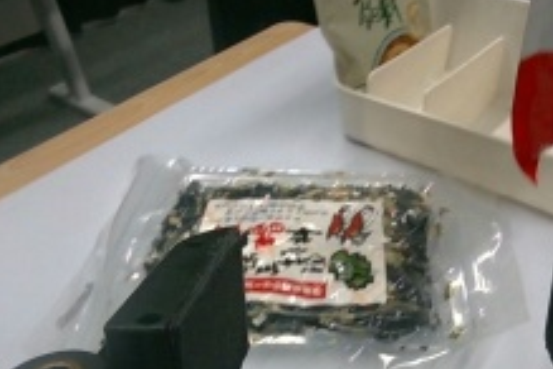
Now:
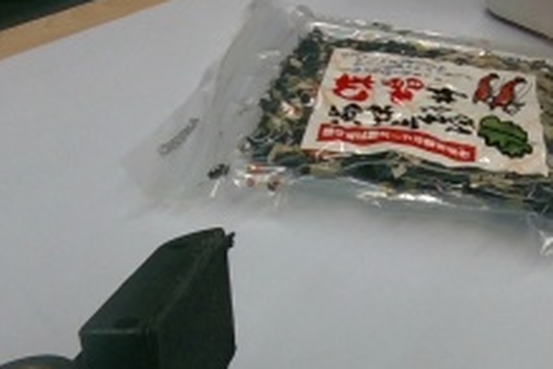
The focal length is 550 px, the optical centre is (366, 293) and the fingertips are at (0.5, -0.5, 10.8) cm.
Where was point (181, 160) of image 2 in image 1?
[77, 331]
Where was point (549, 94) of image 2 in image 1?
[392, 219]
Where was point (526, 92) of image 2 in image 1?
[373, 220]
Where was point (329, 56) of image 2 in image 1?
[204, 209]
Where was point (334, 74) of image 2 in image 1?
[208, 227]
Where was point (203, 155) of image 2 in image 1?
[95, 323]
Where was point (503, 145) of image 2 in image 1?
[350, 278]
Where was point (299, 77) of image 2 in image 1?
[177, 234]
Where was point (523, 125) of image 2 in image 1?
[368, 254]
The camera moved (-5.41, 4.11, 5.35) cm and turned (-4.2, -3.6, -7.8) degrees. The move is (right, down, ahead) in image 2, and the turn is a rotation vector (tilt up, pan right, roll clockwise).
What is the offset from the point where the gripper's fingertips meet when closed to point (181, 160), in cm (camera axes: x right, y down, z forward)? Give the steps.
In image 1: (77, 331)
Lens distortion: small
Without the rotation = (77, 331) rotated by (4.2, 3.6, 7.8) degrees = (120, 254)
Disparity in y = 254 - 160 = 94 px
Pixels from centre = 254 - 293 = -39 px
Depth = (focal length · move down - pixels from centre · move ahead) / disparity = (550 · 4.11 - (-39) · 5.35) / 94 = (2260.5 - (-208.65)) / 94 = 2469.15 / 94 = 26.3 cm
Right of the camera = (x - centre x) · depth / focal length = (181 - 366) · 26.3 / 550 = -8.8 cm
Down from the camera = (y - centre y) · depth / focal length = (160 - 293) · 26.3 / 550 = -6.4 cm
From the fingertips = (right, down, depth) - fingertips = (-8.8, -6.4, 26.3) - (0.5, -0.5, 10.8) = (-9.3, -5.9, 15.5) cm
Between the fingers? no
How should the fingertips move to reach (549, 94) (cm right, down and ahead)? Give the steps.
In image 1: (392, 219)
Lens distortion: small
Without the rotation = (392, 219) rotated by (4.2, 3.6, 7.8) degrees = (440, 184)
Disparity in x = 440 - 549 = -109 px
Pixels from centre = 440 - 366 = 74 px
Depth = (focal length · move right - pixels from centre · move ahead) / disparity = (550 · (-5.41) - 74 · 5.35) / (-109) = (-2975.5 - 395.9) / (-109) = -3371.4 / (-109) = 30.9 cm
Right of the camera = (x - centre x) · depth / focal length = (549 - 366) · 30.9 / 550 = 10.3 cm
Down from the camera = (y - centre y) · depth / focal length = (94 - 293) · 30.9 / 550 = -11.2 cm
From the fingertips = (right, down, depth) - fingertips = (10.3, -11.2, 30.9) - (0.5, -0.5, 10.8) = (9.8, -10.7, 20.1) cm
Between the fingers? no
